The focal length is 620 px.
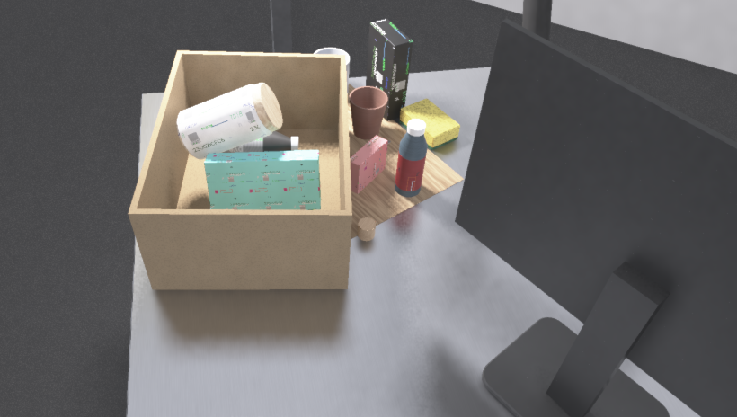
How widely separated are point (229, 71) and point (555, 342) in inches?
28.58

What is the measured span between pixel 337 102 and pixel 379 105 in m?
0.087

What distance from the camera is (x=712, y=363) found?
65.3cm

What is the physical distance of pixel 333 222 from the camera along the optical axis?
0.859 metres

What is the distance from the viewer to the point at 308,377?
866 millimetres

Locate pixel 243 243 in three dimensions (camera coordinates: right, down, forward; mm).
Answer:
(-179, 51, 883)

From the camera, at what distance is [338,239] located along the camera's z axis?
0.886m

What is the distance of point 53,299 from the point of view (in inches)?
77.39

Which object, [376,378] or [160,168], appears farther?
[160,168]

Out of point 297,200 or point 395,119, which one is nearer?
point 297,200

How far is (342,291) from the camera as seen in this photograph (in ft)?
3.185

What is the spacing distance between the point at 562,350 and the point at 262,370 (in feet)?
1.422

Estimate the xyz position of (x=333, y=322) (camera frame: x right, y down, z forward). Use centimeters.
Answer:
(-5.2, 17.1, 93.1)

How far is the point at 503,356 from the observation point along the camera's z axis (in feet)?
2.939

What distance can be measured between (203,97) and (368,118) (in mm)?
314

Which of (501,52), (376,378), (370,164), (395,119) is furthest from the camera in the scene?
(395,119)

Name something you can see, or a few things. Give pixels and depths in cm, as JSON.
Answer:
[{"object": "bottle", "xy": [411, 159], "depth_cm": 105.8}, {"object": "box", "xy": [368, 163], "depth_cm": 109.4}, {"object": "cylinder", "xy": [366, 229], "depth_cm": 102.6}, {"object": "sponge", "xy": [435, 122], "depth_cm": 122.3}]

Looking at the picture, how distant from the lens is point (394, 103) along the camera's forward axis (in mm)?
1247
